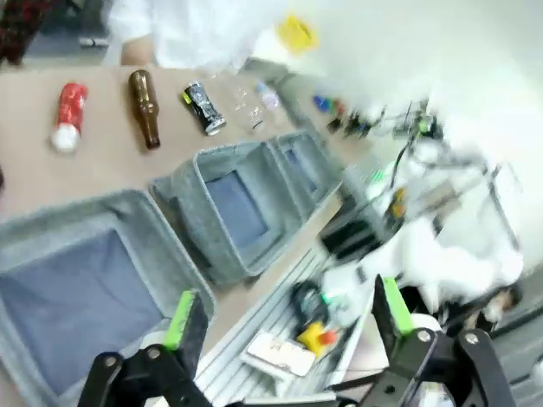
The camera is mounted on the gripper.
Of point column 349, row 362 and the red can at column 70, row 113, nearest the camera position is the red can at column 70, row 113.
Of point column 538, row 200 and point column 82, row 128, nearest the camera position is point column 82, row 128.
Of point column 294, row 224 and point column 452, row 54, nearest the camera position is point column 294, row 224.
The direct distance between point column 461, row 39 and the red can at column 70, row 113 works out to 3.37 m.
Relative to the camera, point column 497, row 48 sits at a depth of 2.30 m.
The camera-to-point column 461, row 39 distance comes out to 2.45 m.
